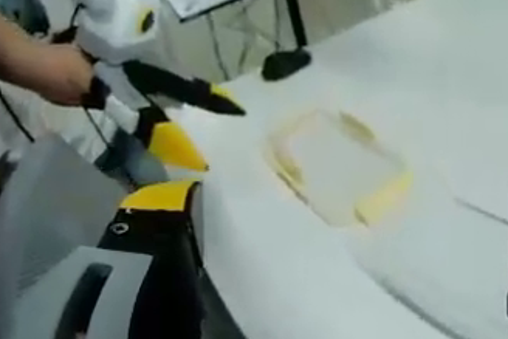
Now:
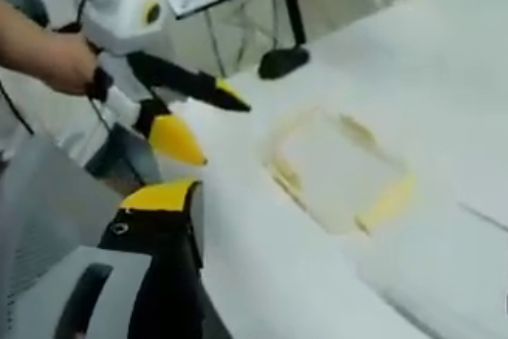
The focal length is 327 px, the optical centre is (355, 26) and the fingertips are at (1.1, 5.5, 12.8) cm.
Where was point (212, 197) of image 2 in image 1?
[213, 196]
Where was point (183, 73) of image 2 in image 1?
[178, 80]
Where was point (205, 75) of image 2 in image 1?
[200, 81]
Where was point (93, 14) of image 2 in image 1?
[88, 23]
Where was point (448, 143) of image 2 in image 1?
[446, 141]
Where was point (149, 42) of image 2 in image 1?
[144, 51]
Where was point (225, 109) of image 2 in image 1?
[221, 113]
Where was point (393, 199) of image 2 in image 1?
[392, 194]
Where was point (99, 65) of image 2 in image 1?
[96, 75]
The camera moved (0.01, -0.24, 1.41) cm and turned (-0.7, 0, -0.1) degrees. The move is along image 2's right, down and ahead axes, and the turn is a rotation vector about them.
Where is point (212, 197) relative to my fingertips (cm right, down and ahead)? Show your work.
Same point in image 1: (213, 196)
Lens distortion: too large to triangulate
Estimated depth ≈ 29.2 cm
Right of the camera ≈ -15.4 cm
Down from the camera ≈ 18.4 cm
From the fingertips = (right, down, depth) − fingertips = (-15.4, 18.4, 29.2) − (1.1, 5.5, 12.8) = (-16.5, 12.9, 16.4) cm
Between the fingers? no
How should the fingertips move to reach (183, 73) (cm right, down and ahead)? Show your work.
Same point in image 1: (178, 80)
Lens distortion: too large to triangulate
Estimated depth ≈ 30.0 cm
Right of the camera ≈ -17.7 cm
Down from the camera ≈ 4.9 cm
From the fingertips = (right, down, depth) − fingertips = (-17.7, 4.9, 30.0) − (1.1, 5.5, 12.8) = (-18.8, -0.6, 17.2) cm
Between the fingers? no
